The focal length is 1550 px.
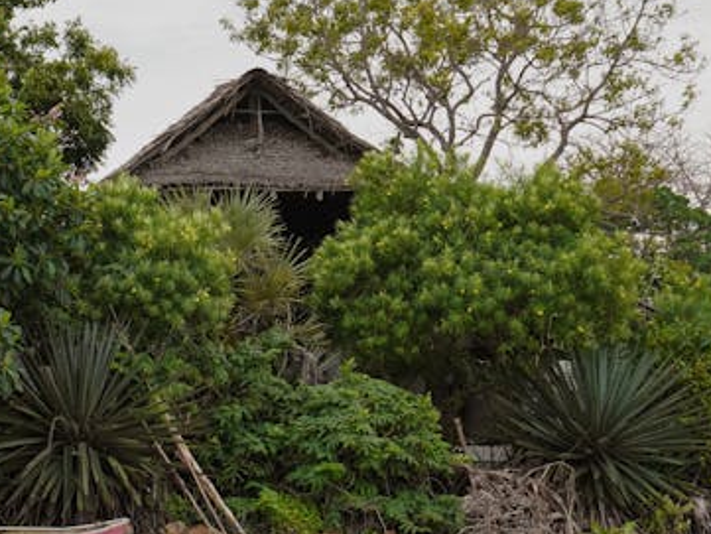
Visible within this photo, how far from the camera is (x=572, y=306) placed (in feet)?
49.6

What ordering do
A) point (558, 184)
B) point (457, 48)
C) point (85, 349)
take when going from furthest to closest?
point (457, 48)
point (558, 184)
point (85, 349)

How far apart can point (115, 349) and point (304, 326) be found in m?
3.21

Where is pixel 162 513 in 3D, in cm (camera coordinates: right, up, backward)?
(-161, -205, -1284)

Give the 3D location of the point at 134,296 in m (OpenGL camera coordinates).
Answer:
(-1.87, -0.25, -13.05)

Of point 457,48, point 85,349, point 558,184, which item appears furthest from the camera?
point 457,48

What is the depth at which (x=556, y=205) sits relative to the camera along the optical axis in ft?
51.8

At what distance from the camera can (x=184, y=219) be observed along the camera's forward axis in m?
13.7

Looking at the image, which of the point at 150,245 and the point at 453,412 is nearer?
the point at 150,245

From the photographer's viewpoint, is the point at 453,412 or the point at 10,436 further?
the point at 453,412

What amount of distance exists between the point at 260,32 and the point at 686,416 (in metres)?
17.9

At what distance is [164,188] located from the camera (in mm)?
18887

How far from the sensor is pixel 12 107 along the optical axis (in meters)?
12.7

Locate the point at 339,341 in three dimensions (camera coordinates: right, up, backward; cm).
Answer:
(-16, -76, -1569)

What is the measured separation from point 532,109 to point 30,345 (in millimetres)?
18733

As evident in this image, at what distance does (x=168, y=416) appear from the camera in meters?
12.9

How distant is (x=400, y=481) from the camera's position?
549 inches

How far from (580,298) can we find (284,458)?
11.4 ft

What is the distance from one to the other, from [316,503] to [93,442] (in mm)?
2189

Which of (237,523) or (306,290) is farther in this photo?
(306,290)

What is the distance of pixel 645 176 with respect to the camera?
30.1 m

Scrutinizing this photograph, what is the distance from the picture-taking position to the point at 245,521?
13.2 m

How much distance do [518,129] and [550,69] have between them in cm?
127
